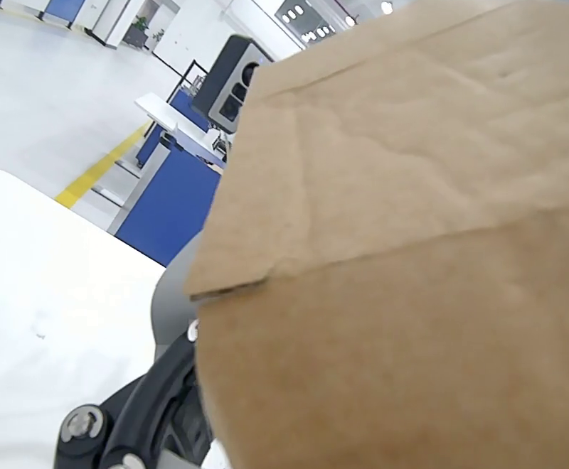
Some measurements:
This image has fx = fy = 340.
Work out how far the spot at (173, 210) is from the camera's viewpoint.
1.145 m
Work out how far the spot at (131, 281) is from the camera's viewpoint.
0.563 m
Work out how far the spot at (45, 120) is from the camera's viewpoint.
2.544 m
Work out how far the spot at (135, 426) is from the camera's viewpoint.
0.065 m
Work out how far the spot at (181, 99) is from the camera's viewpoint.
2.904 m
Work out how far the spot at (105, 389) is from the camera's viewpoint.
0.366 m
